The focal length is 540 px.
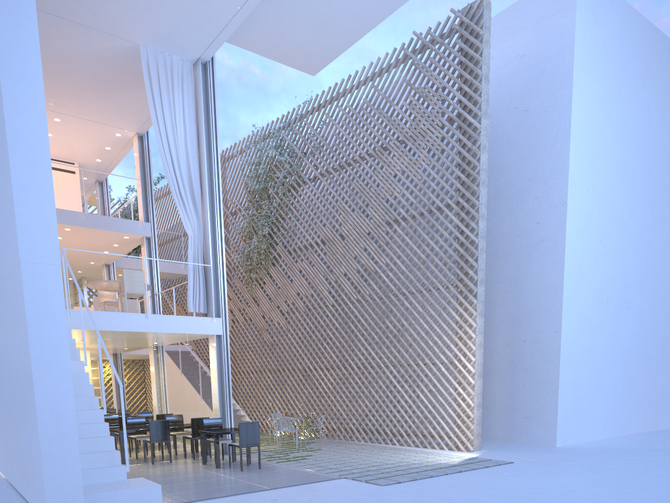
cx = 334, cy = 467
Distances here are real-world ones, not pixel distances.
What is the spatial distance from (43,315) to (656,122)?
7.14m

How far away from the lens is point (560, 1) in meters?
5.27

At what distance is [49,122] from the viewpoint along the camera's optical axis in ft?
20.3

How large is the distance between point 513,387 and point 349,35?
3839 mm

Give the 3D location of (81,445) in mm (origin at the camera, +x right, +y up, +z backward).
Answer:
(-1712, 156, -3634)

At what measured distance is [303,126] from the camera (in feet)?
22.1

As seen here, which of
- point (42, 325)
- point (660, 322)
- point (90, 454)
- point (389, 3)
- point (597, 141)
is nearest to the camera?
point (42, 325)

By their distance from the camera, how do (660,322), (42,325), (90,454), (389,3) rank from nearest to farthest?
(42,325), (90,454), (389,3), (660,322)

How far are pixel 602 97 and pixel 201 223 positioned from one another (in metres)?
4.34

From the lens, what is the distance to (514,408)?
20.3 ft

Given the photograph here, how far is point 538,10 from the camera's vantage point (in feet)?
17.9

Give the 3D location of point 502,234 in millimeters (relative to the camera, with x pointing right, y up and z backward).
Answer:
(1883, 2626, -6064)

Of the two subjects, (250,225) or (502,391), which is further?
(250,225)

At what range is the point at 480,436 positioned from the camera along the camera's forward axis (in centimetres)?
562

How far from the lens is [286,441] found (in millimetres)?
6819

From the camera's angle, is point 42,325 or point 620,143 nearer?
point 42,325

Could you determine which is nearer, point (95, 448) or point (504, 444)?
point (95, 448)

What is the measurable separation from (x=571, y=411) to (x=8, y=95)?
548 cm

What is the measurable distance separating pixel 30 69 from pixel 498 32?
530 cm

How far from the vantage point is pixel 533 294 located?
19.2ft

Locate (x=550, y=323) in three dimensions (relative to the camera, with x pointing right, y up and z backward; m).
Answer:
(2.29, 1.53, -5.72)

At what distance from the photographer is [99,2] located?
14.0ft

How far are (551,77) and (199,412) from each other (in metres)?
5.97
